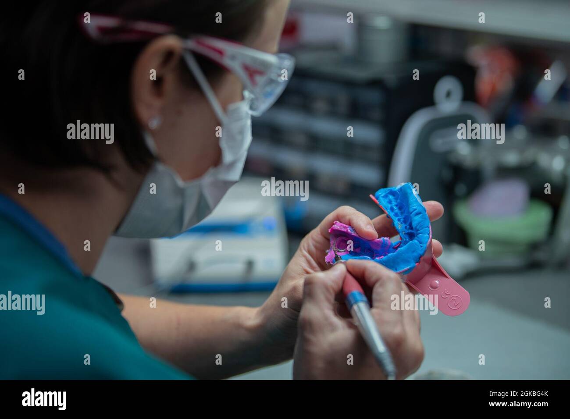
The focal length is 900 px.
Question: depth check: the green container at column 505, row 229 vs the mask ear loop at column 204, row 85, which is farther
Answer: The green container

Question: depth check: the surface at column 363, row 196 vs the safety glasses at column 215, row 49, which is farther
Answer: The surface at column 363, row 196

Question: How far does the camera sit from the white face mask at column 192, row 193 (millimeters)?
Answer: 666 millimetres

